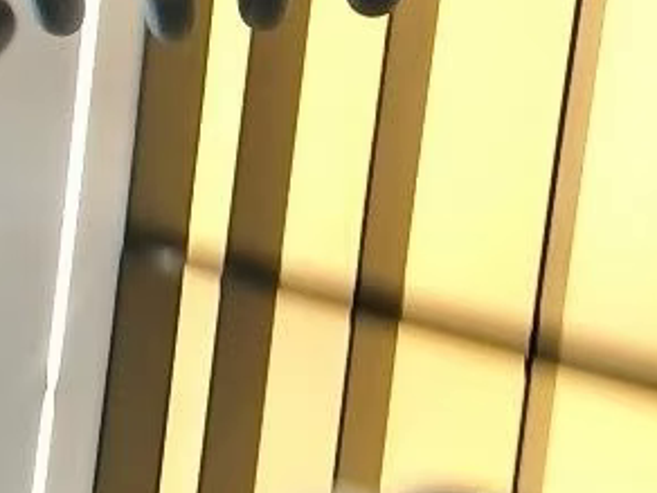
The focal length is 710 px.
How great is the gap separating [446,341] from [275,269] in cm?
21.0

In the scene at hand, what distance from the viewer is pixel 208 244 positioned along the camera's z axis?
901 millimetres

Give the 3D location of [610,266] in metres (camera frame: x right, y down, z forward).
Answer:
(0.249, 0.017, 0.728)

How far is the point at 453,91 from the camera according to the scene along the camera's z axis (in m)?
0.78

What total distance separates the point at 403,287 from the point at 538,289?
13.1 centimetres

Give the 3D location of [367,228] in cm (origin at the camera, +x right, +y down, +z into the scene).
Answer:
(4.1, -2.1, 82.2)

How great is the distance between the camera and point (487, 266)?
2.535ft

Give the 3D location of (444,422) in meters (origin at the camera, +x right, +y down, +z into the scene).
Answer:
(0.114, 0.181, 0.795)

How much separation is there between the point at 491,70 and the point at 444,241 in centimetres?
17.9

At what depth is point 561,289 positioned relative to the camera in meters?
0.74

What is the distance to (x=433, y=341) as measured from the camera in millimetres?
798

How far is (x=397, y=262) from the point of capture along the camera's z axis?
0.81 meters

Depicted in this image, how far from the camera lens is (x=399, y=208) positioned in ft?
2.65

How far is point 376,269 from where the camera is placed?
822mm

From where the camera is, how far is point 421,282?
2.630ft
